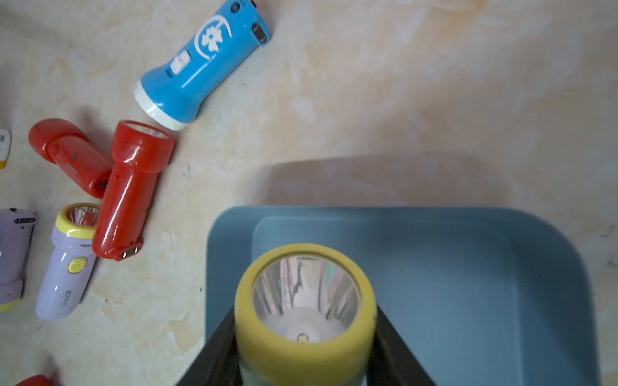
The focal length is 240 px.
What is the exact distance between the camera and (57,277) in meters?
0.244

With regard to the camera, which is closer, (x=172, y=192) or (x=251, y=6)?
(x=251, y=6)

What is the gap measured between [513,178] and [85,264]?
1.247 feet

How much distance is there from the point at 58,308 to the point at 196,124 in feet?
0.783

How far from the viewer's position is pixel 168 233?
23.7cm

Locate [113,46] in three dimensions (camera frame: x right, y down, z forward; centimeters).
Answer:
(-24.6, -17.3, 28.7)

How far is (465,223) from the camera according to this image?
0.146 metres

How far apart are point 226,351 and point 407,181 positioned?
135 mm

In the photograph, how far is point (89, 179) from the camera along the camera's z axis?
0.232 meters

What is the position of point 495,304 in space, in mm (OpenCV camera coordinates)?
(105, 58, 140)

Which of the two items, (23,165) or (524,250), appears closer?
(524,250)

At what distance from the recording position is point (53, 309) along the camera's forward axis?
253 mm

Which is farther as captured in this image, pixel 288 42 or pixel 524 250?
pixel 288 42

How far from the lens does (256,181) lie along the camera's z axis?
0.201 metres

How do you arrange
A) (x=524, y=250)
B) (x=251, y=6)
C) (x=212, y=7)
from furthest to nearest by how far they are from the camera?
1. (x=212, y=7)
2. (x=251, y=6)
3. (x=524, y=250)

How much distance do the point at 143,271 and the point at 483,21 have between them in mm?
345

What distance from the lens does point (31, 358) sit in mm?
317

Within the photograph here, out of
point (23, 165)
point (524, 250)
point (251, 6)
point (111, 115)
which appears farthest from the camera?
point (23, 165)

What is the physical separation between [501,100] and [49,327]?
1.699 feet

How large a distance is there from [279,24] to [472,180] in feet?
0.608

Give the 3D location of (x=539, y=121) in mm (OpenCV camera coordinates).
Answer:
(128, -37, 134)

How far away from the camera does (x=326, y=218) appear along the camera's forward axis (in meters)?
0.178

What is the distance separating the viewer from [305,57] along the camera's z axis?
18.9cm
